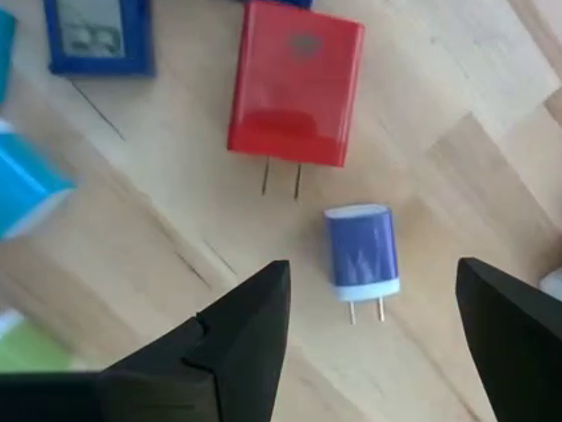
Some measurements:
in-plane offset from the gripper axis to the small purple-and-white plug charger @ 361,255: Left: 0.003 meters; down: 0.022 meters
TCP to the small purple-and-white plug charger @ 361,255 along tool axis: 0.060 meters
